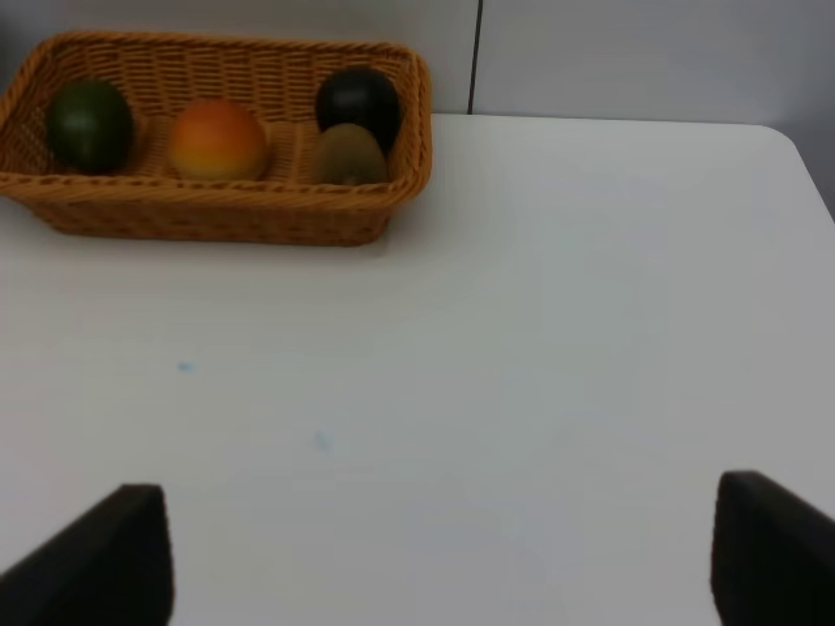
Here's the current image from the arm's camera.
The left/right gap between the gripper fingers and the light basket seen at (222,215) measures 12 cm left.
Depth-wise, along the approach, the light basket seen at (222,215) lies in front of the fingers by 36 cm.
